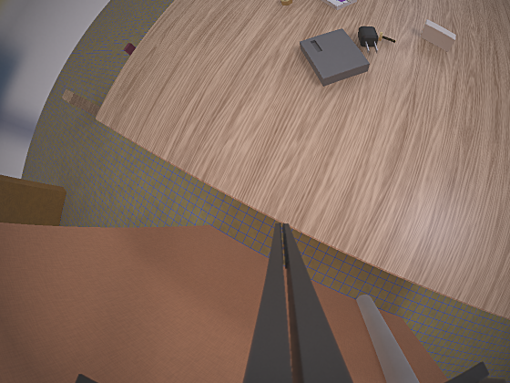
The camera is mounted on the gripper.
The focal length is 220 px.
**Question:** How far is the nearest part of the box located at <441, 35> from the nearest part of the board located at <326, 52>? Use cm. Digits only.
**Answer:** 12.7

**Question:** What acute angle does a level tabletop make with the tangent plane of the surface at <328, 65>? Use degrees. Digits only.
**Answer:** 0

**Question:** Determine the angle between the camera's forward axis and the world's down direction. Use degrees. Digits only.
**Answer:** 18

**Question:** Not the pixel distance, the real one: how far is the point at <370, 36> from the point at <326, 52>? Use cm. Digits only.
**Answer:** 7.0

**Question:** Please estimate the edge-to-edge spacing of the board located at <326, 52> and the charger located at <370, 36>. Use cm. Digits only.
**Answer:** 1.2

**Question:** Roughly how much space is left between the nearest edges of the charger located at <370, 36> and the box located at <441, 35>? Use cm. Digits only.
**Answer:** 8.5

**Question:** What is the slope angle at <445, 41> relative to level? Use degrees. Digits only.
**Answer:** 89

